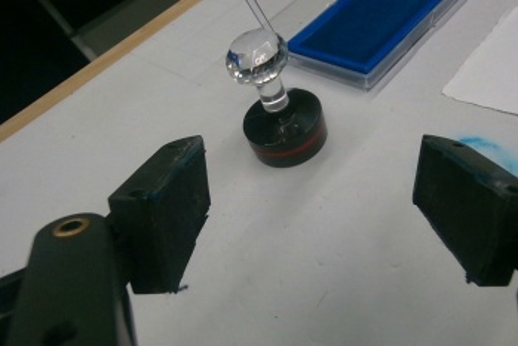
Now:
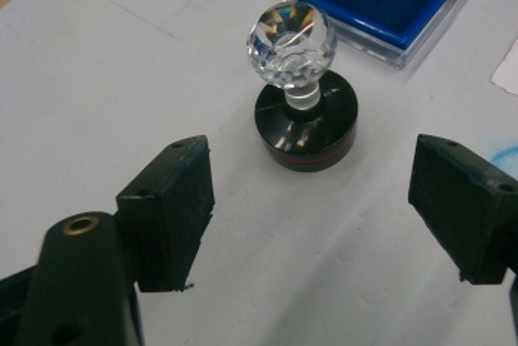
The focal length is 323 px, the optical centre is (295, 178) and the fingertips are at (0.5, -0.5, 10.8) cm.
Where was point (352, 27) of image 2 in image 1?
[326, 63]
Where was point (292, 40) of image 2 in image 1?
[256, 50]
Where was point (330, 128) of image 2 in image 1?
[298, 126]
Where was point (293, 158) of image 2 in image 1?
[270, 151]
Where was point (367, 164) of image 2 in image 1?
[333, 159]
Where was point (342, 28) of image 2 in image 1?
[320, 66]
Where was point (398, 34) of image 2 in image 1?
[362, 64]
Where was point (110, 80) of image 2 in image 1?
[150, 116]
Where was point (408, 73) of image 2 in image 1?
[374, 93]
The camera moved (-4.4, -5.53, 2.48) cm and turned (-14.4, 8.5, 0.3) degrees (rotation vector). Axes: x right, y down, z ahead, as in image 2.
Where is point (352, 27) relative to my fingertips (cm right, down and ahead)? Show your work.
Match in image 1: (326, 63)
Lens distortion: small
Corrected for the turn = (326, 63) rotated by (14.4, -8.5, -0.3) degrees = (278, -39)
Shift in x = 278 − 352 = -74 px
Pixels from centre = 278 − 295 = -17 px
Depth = (focal length × move right − pixels from centre × move ahead) / shift = (323 × (-4.4) − (-17) × 2.48) / (-74) = (-1421.2 − (-42.16)) / (-74) = -1379.04 / (-74) = 18.6 cm
Right of the camera = (x − centre x) × depth / focal length = (352 − 295) × 18.6 / 323 = 3.3 cm
Down from the camera = (y − centre y) × depth / focal length = (27 − 178) × 18.6 / 323 = -8.7 cm
Offset = (right, down, depth) − fingertips = (3.3, -8.7, 18.6) − (0.5, -0.5, 10.8) = (2.8, -8.2, 7.8) cm
If I closed now, would that point be between the fingertips? no
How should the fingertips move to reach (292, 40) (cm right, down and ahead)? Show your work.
Match in image 1: (256, 50)
Lens distortion: small
Corrected for the turn = (256, 50) rotated by (14.4, -8.5, -0.3) degrees = (195, -63)
Shift in y = -63 − 40 = -103 px
Pixels from centre = -63 − 178 = -241 px
Depth = (focal length × move down − pixels from centre × move ahead) / shift = (323 × (-5.53) − (-241) × 2.48) / (-103) = (-1786.19 − (-597.68)) / (-103) = -1188.51 / (-103) = 11.5 cm
Right of the camera = (x − centre x) × depth / focal length = (292 − 295) × 11.5 / 323 = -0.1 cm
Down from the camera = (y − centre y) × depth / focal length = (40 − 178) × 11.5 / 323 = -4.9 cm
Offset = (right, down, depth) − fingertips = (-0.1, -4.9, 11.5) − (0.5, -0.5, 10.8) = (-0.6, -4.4, 0.7) cm
If I closed now, would that point be between the fingertips? no
